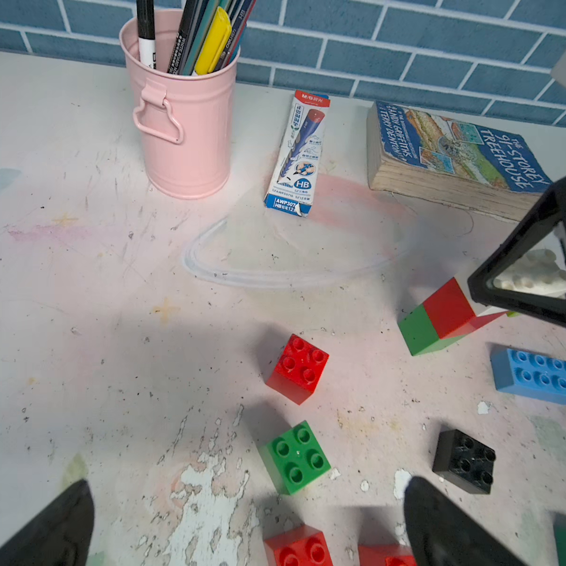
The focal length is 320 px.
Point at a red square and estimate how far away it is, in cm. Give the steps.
Position in the image: (294, 378)
Edges: (279, 360), (318, 380)
Span in pixels = √((318 − 279)² + (380 − 360)²) = 44 px
Actual span ≈ 3.1 cm
Distance from the camera = focal length × actual span ÷ span in pixels = 320 × 3.1 ÷ 44 = 22.5 cm
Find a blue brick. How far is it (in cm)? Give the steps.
Position in the image: (533, 376)
Edges: (534, 398), (542, 356)
Span in pixels = √((542 − 534)² + (398 − 356)²) = 43 px
Actual span ≈ 3.5 cm
Distance from the camera = focal length × actual span ÷ span in pixels = 320 × 3.5 ÷ 43 = 26.0 cm
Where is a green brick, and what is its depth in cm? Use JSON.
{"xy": [294, 458], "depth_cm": 20.6}
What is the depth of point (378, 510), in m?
0.23
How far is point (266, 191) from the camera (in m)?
0.36
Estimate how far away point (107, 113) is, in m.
0.39
